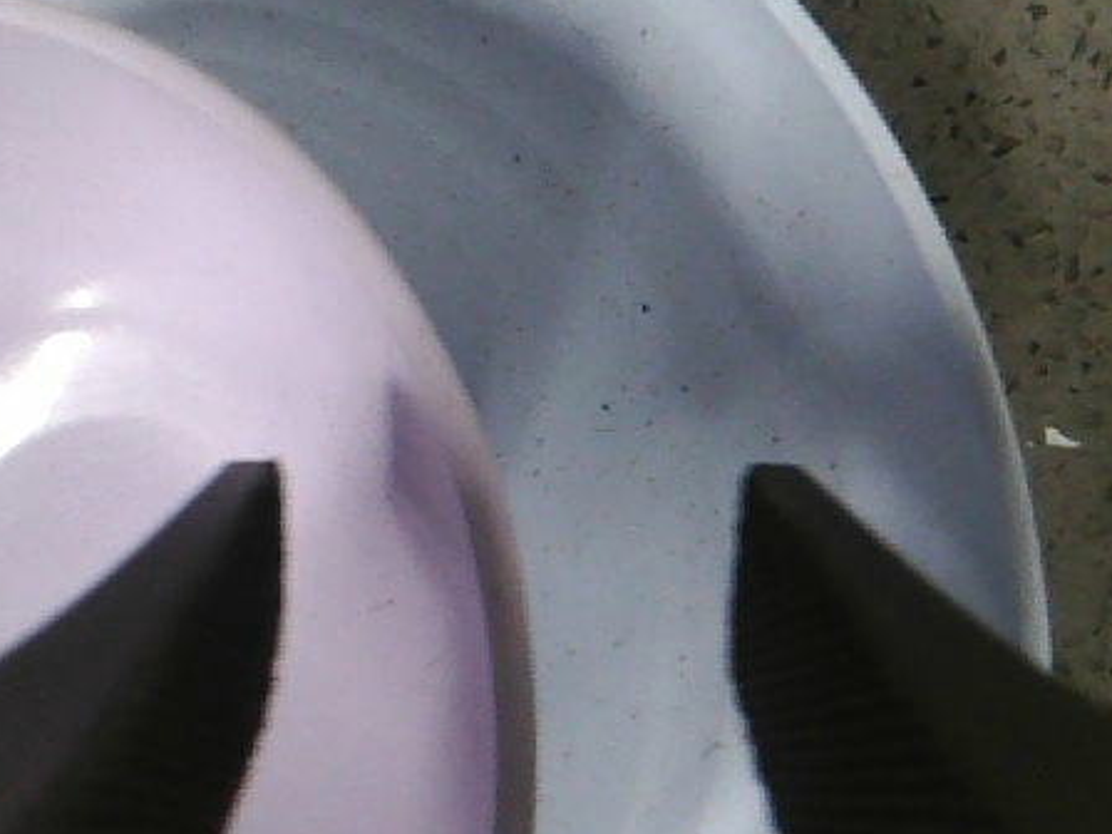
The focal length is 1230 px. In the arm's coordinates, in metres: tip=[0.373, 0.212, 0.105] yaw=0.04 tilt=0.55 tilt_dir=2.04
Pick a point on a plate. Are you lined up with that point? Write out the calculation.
Plate: at (656, 222)
Where the gripper would land: (518, 553)
Offset right in the image ≈ 0.010 m
Offset up in the image ≈ 0.036 m
Image right, in the arm's axes = (cos(yaw), sin(yaw)) = (cos(0.04), sin(0.04)) = (0.999, 0.040)
Image up, in the arm's axes = (-sin(yaw), cos(yaw)) = (-0.040, 0.999)
Move = offset right × image right + offset up × image up = 0.010 × (0.999, 0.040) + 0.036 × (-0.040, 0.999) = (0.009, 0.036) m
Goal = tip + move = (0.373, 0.212) + (0.009, 0.036) = (0.382, 0.248) m
Length of the move = √(0.009² + 0.036²) = 0.037 m
Lined up (within 0.02 m)? 0.037 ≥ 0.02, so no
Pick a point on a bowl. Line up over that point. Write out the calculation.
Bowl: at (38, 284)
Where the gripper would land: (518, 553)
Offset right in the image ≈ -0.066 m
Offset up in the image ≈ 0.028 m
Image right, in the arm's axes = (cos(yaw), sin(yaw)) = (cos(0.04), sin(0.04)) = (0.999, 0.040)
Image up, in the arm's axes = (-sin(yaw), cos(yaw)) = (-0.040, 0.999)
Move = offset right × image right + offset up × image up = -0.066 × (0.999, 0.040) + 0.028 × (-0.040, 0.999) = (-0.067, 0.025) m
Goal = tip + move = (0.373, 0.212) + (-0.067, 0.025) = (0.306, 0.237) m
Length of the move = √((-0.067)² + 0.025²) = 0.072 m
Lined up before the move (within 0.02 m)? 0.072 ≥ 0.02, so no
